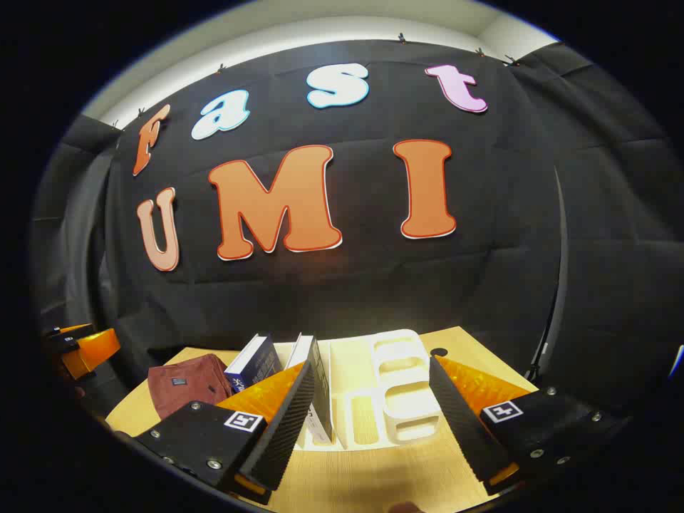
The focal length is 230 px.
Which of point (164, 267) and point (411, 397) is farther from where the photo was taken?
point (164, 267)

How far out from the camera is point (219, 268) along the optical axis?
1.991 ft

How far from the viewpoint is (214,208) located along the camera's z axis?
55.5cm

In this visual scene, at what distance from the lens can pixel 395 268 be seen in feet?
2.009

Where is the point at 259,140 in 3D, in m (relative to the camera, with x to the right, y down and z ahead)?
(-0.226, -0.349, 0.514)

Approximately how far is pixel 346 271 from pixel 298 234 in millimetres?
170

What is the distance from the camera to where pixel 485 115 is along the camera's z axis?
0.497 m

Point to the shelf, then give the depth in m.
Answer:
(396, 398), 0.287 m

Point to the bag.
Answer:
(184,384)

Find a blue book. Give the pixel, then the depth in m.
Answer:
(254, 366), 0.314 m

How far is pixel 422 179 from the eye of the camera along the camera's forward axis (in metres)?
0.542

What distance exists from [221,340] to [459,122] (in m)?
1.130

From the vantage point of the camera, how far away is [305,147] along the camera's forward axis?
1.690ft

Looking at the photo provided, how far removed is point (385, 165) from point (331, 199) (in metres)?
0.168

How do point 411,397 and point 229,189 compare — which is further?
point 229,189

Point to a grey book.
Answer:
(318, 380)

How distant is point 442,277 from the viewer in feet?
2.062

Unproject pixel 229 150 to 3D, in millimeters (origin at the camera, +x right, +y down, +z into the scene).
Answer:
(-315, -330, 517)

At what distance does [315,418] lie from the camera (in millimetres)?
276

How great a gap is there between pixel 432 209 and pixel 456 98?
0.450m
